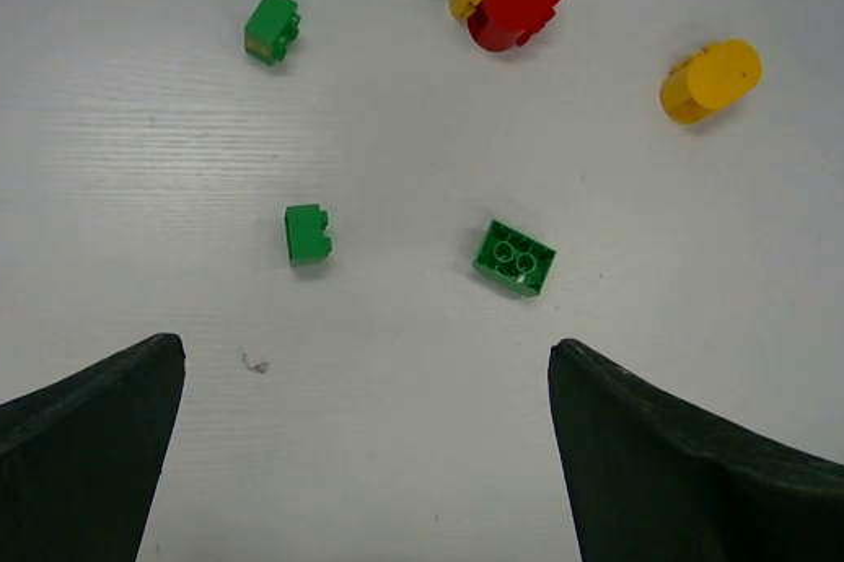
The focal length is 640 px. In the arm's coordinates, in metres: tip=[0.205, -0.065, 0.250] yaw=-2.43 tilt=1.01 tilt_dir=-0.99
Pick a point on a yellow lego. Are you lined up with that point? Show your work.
Yellow lego: at (711, 79)
Going straight down, the gripper lands at: (295, 348)
Offset right in the picture ≈ 0.272 m
Offset up in the picture ≈ 0.180 m
Picture right, in the arm's axes = (cos(yaw), sin(yaw)) = (cos(-2.43), sin(-2.43)) = (-0.757, -0.653)
Picture up, in the arm's axes = (-sin(yaw), cos(yaw)) = (0.653, -0.757)
Move = offset right × picture right + offset up × picture up = 0.272 × (-0.757, -0.653) + 0.180 × (0.653, -0.757) = (-0.088, -0.314) m
Target = tip + move = (0.205, -0.065) + (-0.088, -0.314) = (0.117, -0.379) m
Distance to move = √((-0.088)² + (-0.314)²) = 0.326 m
Lined up (within 0.02 m)? 0.326 ≥ 0.02, so no
